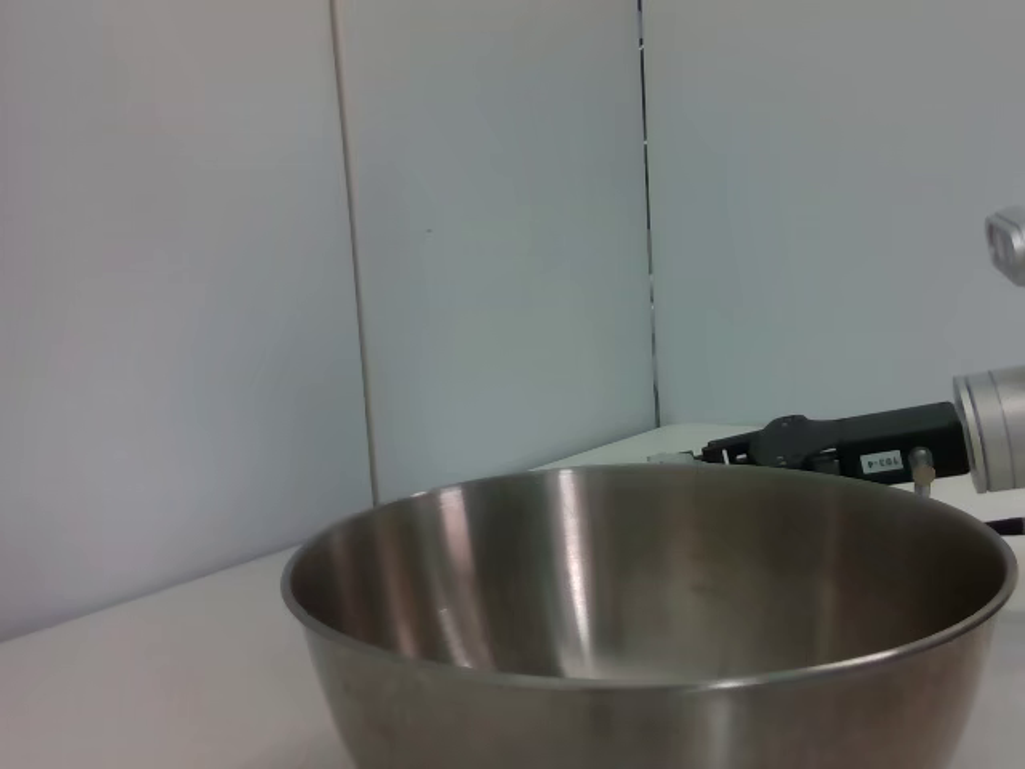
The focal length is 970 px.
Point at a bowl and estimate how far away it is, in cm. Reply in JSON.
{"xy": [641, 627], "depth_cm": 40.4}
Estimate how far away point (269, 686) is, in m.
0.438
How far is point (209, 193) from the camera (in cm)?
58.9
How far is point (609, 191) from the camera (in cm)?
89.5
